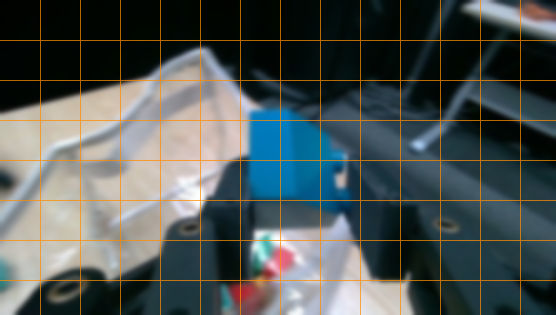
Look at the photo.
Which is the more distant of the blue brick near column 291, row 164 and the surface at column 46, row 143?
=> the surface at column 46, row 143
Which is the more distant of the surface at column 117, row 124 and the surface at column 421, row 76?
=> the surface at column 421, row 76
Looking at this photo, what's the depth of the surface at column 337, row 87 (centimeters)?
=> 174.9 cm
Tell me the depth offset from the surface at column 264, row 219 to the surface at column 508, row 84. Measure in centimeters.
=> 141.6 cm
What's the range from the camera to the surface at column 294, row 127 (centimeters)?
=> 9.2 cm
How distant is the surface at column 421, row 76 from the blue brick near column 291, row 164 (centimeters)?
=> 207.6 cm
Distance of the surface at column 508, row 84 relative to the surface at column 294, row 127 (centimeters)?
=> 191.0 cm
